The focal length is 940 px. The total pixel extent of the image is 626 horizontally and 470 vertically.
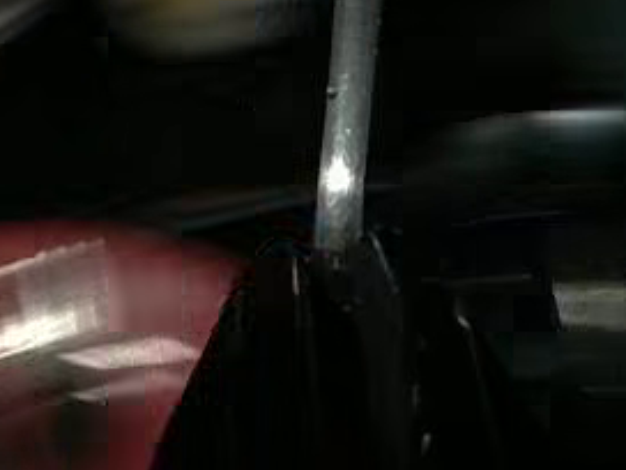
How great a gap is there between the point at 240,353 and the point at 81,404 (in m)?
0.162

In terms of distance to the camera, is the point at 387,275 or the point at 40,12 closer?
the point at 387,275

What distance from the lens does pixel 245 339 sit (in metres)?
0.087

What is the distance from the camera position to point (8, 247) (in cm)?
24.9

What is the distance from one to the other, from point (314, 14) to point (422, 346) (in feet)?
0.891

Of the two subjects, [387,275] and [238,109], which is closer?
[387,275]

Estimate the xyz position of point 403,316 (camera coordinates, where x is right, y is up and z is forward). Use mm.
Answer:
(8, -7, 88)

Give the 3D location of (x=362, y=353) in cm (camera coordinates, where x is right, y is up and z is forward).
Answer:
(0.4, -1.0, 8.4)

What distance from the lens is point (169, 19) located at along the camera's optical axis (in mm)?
337

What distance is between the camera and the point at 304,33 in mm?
346

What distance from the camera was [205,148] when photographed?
32.0 centimetres

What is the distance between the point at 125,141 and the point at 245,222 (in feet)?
0.210

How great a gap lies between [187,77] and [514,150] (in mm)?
121

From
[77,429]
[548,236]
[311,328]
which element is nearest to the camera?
[311,328]

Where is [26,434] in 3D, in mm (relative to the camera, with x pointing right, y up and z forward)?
(-70, -48, 229)

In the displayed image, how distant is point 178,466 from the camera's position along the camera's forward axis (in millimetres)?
78

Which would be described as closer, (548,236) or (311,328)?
(311,328)

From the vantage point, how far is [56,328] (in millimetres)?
246

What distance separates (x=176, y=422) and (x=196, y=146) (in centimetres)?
24.3

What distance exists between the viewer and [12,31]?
341 millimetres

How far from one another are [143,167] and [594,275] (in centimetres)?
14.9

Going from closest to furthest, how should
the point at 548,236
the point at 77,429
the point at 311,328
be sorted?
the point at 311,328 → the point at 77,429 → the point at 548,236

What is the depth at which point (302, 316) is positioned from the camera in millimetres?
87
